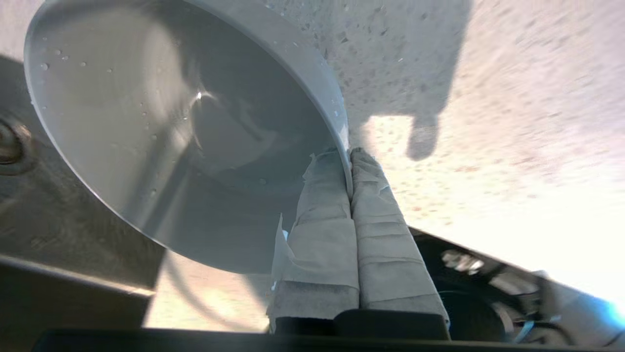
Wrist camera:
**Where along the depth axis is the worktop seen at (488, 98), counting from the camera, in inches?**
About 6.5 in

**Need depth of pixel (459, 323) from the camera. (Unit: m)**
About 0.275 m

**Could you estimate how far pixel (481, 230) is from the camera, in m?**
About 0.214 m

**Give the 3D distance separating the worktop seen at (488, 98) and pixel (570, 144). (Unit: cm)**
About 6.0 cm

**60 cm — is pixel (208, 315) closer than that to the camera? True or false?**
True

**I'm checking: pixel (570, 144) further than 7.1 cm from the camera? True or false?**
True

